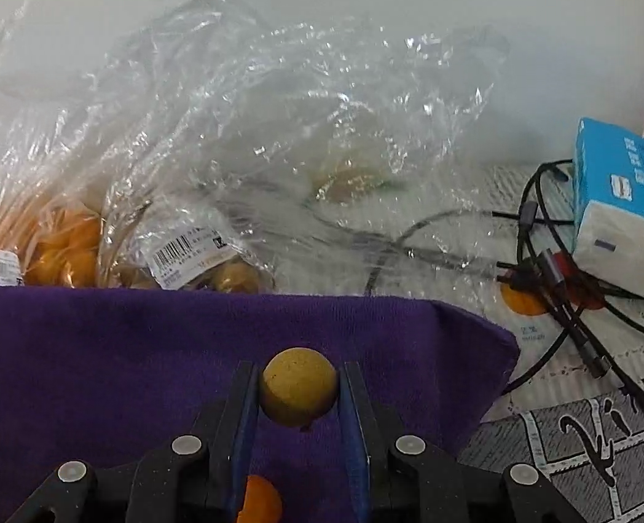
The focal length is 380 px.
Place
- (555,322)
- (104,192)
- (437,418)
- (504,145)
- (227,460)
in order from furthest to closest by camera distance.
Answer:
(504,145)
(104,192)
(555,322)
(437,418)
(227,460)

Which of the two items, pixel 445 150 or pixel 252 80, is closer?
pixel 252 80

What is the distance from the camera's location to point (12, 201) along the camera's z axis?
0.799ft

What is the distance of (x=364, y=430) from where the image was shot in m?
0.080

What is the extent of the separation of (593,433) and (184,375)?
0.713 ft

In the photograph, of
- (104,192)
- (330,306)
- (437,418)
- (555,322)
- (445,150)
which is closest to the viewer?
(437,418)

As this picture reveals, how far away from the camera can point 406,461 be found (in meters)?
0.070

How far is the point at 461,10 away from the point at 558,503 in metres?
0.298

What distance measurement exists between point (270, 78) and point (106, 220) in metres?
0.156

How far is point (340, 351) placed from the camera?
17.0 centimetres

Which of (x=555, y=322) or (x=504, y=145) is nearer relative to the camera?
(x=555, y=322)

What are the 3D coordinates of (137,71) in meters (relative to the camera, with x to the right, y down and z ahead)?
(-0.125, -0.134, 0.217)

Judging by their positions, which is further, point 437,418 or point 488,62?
point 488,62

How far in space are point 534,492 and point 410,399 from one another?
84mm

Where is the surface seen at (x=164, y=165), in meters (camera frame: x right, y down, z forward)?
(-0.104, -0.065, 0.233)

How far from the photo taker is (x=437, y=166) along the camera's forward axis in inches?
9.05

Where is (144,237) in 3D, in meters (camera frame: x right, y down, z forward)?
(-0.108, -0.015, 0.213)

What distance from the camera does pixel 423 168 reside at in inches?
9.17

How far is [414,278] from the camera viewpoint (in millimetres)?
217

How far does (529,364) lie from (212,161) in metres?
0.222

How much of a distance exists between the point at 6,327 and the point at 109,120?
16.9cm

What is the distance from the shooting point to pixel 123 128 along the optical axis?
0.235 meters

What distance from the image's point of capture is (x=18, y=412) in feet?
0.556
